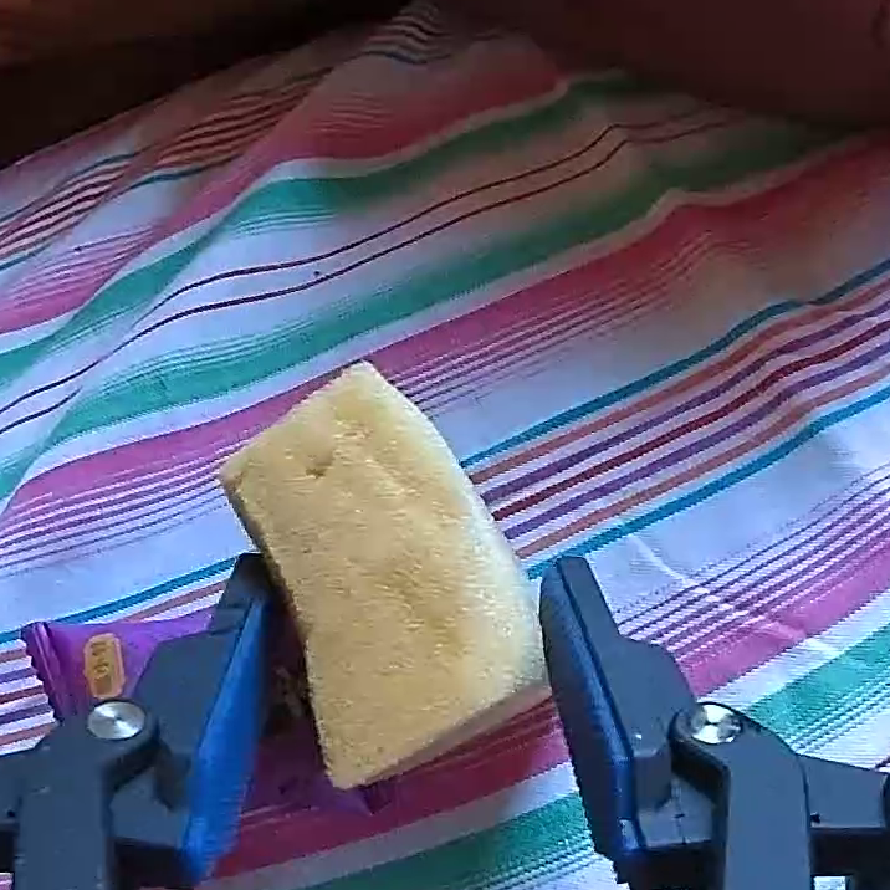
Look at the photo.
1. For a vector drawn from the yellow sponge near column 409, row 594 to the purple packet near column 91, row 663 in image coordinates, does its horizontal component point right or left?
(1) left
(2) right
1
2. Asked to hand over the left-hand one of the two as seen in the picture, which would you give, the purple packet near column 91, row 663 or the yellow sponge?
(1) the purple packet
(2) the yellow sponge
1
